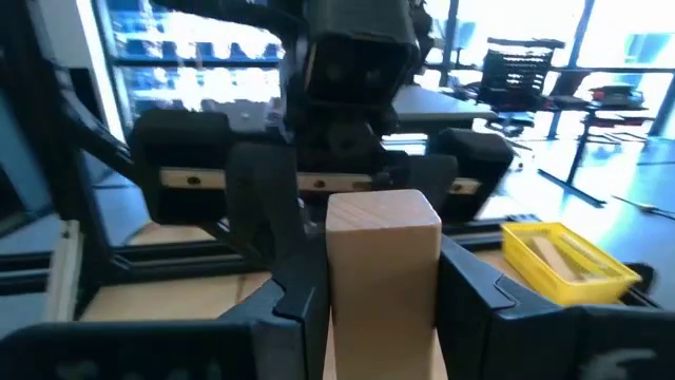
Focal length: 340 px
[request] Estimate the camera's range to point x=506, y=337.
[reply] Estimated at 2.3 inches.
[request] Determine whether point x=45, y=95 is located at a distance greater than 20 inches from the camera. Write 1 for yes and 0 for no.
[reply] 0
[request] Let me know the depth of point x=341, y=22.
[reply] Estimated at 5.1 inches.
[request] Which is nearest the camera out of point x=378, y=207 and point x=579, y=185?
[reply] I'd say point x=378, y=207.
[request] Guess how far point x=554, y=230 is from the lens.
[reply] 22.8 inches or so.
[request] How far away does point x=628, y=68 sit from the point where this was shot?
[reply] Approximately 133.3 inches.
